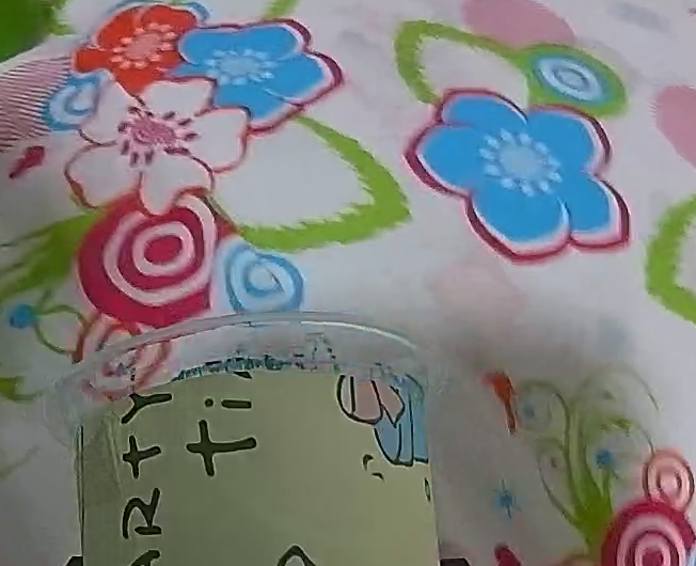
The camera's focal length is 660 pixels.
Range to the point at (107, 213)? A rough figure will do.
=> 21 centimetres
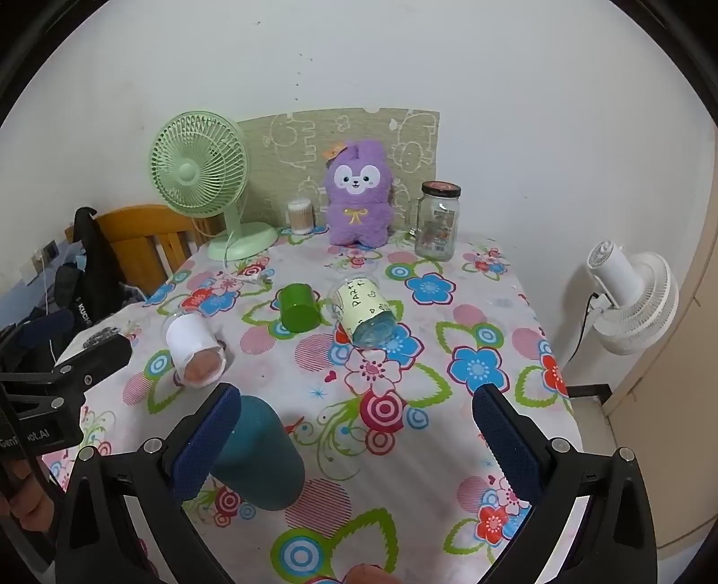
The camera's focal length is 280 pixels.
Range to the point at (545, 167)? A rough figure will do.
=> 47 centimetres
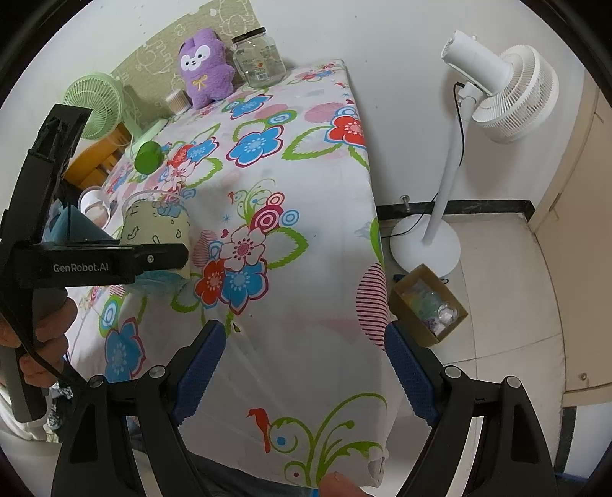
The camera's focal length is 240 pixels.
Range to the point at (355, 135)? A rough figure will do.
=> 23 centimetres
